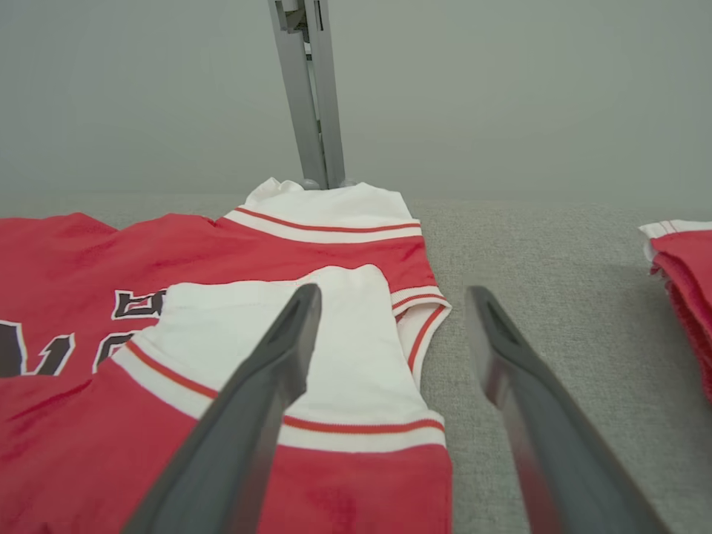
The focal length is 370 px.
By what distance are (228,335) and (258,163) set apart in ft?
1.687

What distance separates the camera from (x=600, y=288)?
0.752 ft

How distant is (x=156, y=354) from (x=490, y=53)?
541mm

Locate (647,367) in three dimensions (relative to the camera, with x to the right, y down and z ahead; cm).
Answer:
(15.4, 5.3, 18.2)

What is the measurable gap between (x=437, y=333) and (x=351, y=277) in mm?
63

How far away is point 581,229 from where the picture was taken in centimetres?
28.9

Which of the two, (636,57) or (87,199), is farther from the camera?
(636,57)

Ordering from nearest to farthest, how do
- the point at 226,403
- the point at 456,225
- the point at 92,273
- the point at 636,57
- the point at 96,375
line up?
the point at 226,403
the point at 96,375
the point at 92,273
the point at 456,225
the point at 636,57

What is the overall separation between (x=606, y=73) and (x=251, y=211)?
20.96 inches

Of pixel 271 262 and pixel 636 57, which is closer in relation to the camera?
pixel 271 262

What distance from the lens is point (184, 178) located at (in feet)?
2.270

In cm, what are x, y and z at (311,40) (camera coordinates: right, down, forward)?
(-6.4, -32.1, 51.8)

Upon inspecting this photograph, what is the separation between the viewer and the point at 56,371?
0.200 metres

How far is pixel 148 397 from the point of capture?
0.560 ft

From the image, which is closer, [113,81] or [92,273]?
[92,273]

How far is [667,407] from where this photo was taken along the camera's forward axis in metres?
0.165

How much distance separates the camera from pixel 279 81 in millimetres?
561

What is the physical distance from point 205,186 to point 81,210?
1.131 feet

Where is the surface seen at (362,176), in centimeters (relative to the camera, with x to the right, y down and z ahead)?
(1.1, -15.9, 64.4)

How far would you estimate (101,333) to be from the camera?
217 millimetres

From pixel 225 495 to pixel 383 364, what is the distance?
0.419 ft

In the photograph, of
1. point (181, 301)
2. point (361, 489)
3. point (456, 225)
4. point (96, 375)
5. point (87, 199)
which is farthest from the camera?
point (87, 199)

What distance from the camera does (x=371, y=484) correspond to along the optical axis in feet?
0.433
